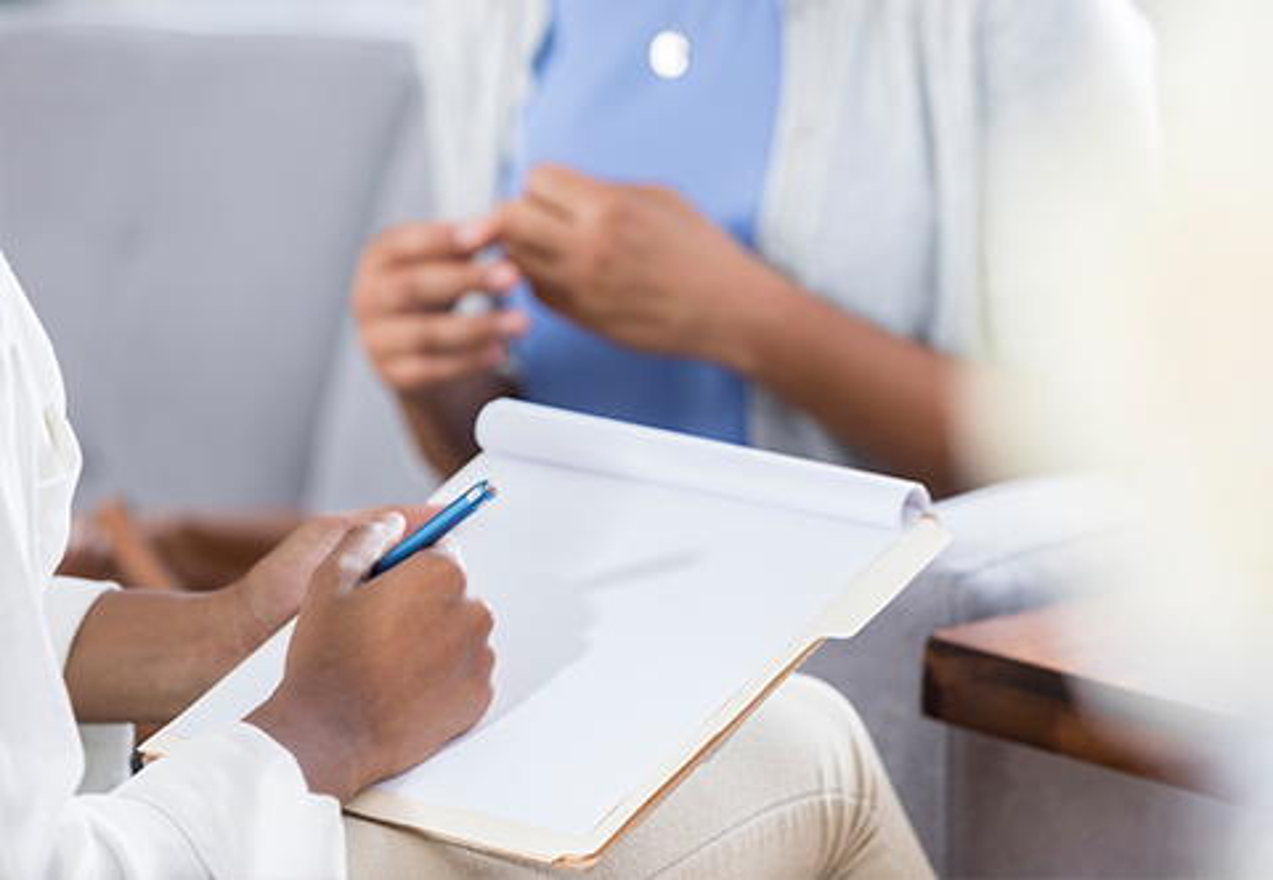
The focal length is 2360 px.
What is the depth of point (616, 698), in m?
1.027
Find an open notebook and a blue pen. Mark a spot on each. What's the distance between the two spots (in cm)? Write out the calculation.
Open notebook: pixel (621, 616), depth: about 107.8 cm
Blue pen: pixel (436, 526), depth: about 102.2 cm
Difference in the image plane: about 9.1 cm
Depth difference = 107.8 - 102.2 = 5.6 cm
Distance = sqrt(difference in the image plane^2 + depth difference^2) = sqrt(9.1^2 + 5.6^2) = 10.7 cm
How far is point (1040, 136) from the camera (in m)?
1.598
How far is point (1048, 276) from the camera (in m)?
1.609
